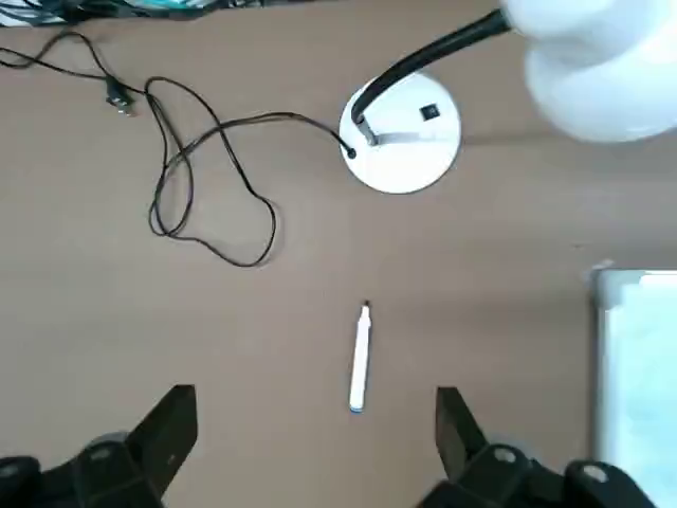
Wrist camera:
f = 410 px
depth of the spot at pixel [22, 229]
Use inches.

approx. 21.5 inches

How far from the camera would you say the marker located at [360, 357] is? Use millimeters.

approx. 498 millimeters

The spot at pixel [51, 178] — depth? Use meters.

approx. 0.537 meters

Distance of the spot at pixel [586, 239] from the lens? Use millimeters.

approx. 468 millimeters

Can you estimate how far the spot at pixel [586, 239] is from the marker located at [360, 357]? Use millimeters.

approx. 296 millimeters

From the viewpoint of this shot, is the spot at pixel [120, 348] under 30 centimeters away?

no

